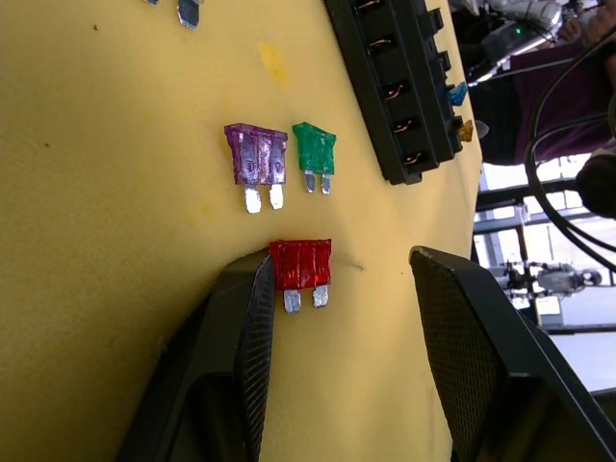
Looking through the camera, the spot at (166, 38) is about 7.9 cm away.
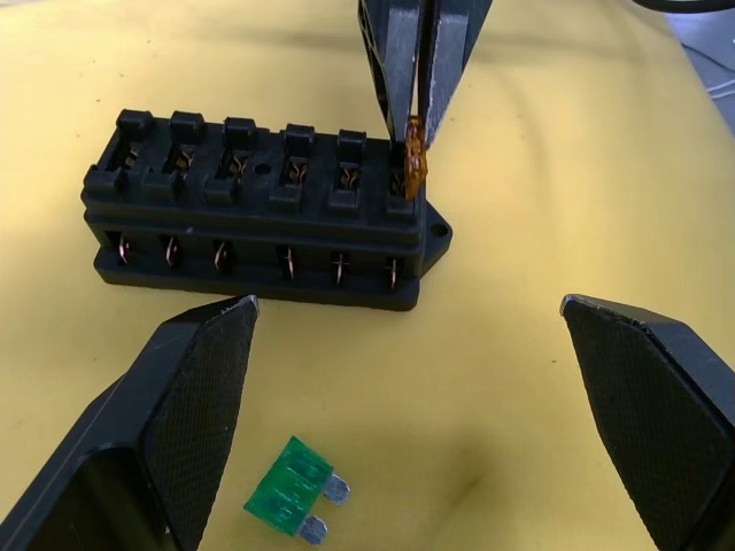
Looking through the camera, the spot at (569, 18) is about 25.5 cm away.
